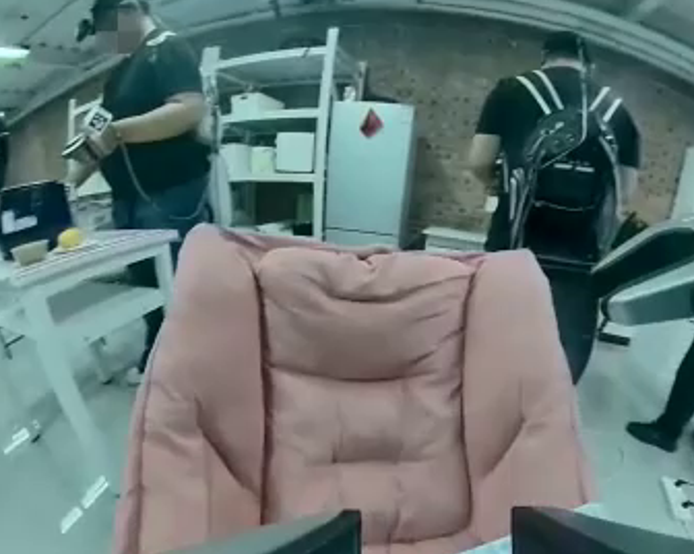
depth of the spot at (284,482):
16.9 inches
the spot at (366,73) depth:
103.8 inches
camera depth of the spot at (290,91):
107.5 inches
far object the spot at (166,329) vs the spot at (645,213):
the spot at (645,213)
Distance (the spot at (432,315), the spot at (290,91)):
112.5 inches
lens-to-spot at (432,315) distance:
20.1 inches
Distance (the spot at (284,482), the spot at (166,329)):
11.2 inches
